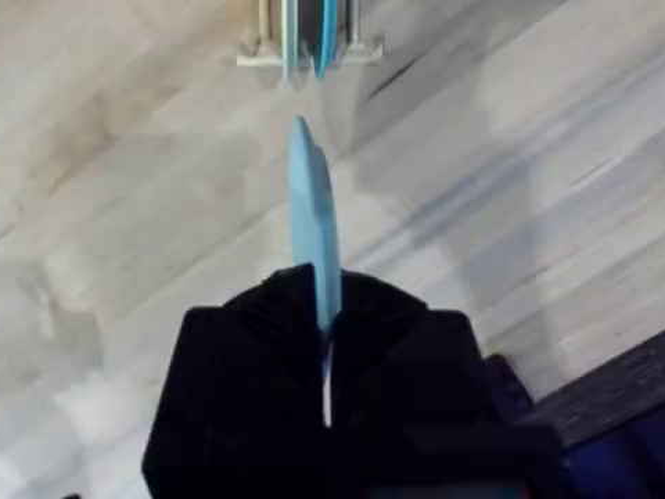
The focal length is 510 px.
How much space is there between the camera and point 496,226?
18.74 inches

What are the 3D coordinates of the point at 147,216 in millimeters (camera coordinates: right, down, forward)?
(-179, -32, 486)

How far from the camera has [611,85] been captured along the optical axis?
0.439 m

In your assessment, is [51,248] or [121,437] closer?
[51,248]

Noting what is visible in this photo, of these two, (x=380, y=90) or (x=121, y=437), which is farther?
(x=121, y=437)

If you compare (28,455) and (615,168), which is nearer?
(615,168)

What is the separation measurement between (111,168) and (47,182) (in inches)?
2.60

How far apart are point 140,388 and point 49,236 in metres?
0.183

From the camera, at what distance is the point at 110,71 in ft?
1.482

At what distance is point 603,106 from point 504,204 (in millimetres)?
116

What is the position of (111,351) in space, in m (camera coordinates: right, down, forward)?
(-0.231, 0.107, 0.526)

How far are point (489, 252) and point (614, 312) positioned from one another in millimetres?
135

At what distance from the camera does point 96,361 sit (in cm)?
53.0

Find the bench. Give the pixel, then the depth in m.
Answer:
(79, 208), 0.487 m

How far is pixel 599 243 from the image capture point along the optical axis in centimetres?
47.6

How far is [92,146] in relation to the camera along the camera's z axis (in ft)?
1.543

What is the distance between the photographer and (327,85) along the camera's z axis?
0.448m

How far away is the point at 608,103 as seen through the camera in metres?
0.443

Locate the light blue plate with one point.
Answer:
(313, 221)
